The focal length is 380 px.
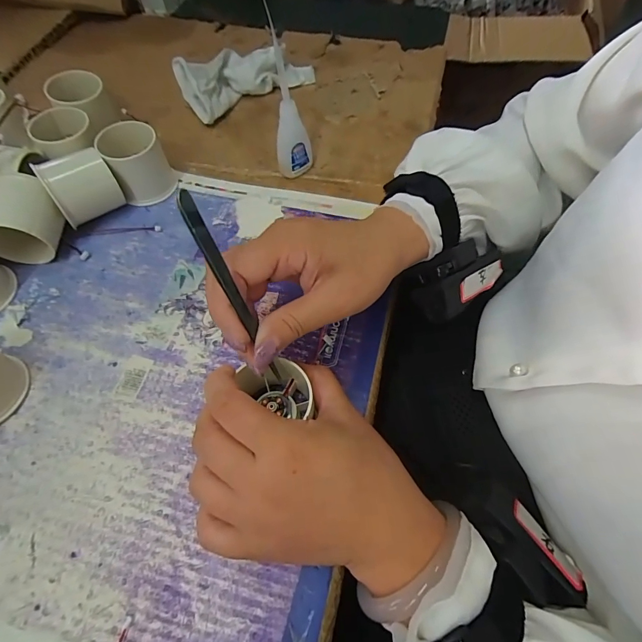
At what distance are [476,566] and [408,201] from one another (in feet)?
0.689

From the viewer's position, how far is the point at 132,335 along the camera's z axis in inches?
11.26

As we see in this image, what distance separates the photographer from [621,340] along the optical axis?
0.590 feet

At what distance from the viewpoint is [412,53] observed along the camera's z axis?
18.91 inches

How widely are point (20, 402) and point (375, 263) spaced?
260 mm

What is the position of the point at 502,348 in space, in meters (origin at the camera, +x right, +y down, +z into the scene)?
(0.113, 0.017, 0.235)

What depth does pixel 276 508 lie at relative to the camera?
0.593 feet

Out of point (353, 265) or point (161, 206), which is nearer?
point (353, 265)

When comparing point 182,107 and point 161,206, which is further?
point 182,107

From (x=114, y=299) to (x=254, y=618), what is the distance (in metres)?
0.241

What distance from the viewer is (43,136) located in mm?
345

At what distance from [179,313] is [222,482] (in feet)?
0.491

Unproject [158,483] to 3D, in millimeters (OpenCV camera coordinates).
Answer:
(-102, 102, 235)

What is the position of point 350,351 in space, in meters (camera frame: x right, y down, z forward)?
(0.022, 0.022, 0.277)

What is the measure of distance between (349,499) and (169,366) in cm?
16.3

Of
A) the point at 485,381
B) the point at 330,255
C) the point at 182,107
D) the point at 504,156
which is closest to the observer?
the point at 330,255

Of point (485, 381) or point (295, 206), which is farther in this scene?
point (295, 206)

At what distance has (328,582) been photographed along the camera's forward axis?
0.684 ft

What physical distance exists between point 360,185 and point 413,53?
0.255 m

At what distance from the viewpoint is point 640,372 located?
0.168m

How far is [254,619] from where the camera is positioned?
20.1 centimetres

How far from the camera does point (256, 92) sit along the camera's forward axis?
43.8cm

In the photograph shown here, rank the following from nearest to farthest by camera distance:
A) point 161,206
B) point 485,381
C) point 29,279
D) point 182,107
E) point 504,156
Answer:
point 485,381, point 504,156, point 29,279, point 161,206, point 182,107
